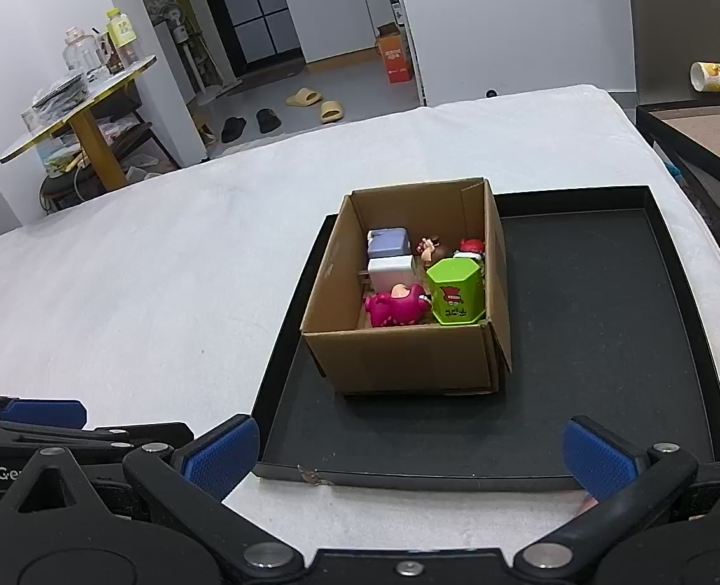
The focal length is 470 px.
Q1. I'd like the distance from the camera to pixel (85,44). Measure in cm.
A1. 117.3

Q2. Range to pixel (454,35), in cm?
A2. 157.8

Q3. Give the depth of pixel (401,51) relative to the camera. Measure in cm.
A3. 221.2

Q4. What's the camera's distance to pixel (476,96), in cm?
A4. 174.0

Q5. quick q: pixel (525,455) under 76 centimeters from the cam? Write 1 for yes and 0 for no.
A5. 1

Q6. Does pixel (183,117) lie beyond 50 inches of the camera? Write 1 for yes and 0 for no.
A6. 1

